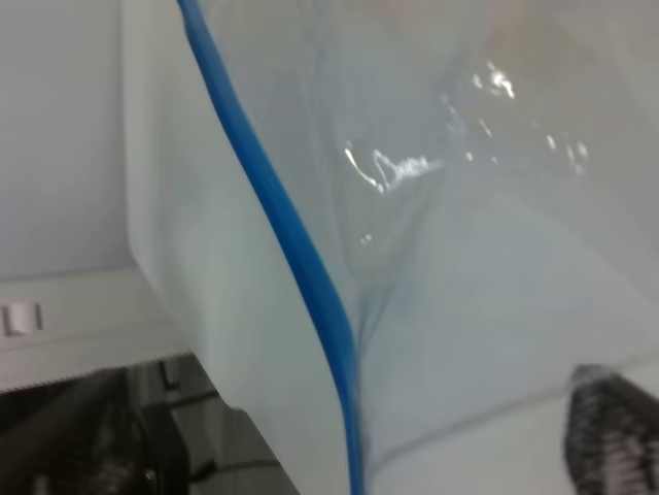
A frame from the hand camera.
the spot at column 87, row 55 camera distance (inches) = 29
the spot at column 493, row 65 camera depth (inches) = 10
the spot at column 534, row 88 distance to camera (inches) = 9
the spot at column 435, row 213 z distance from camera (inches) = 11
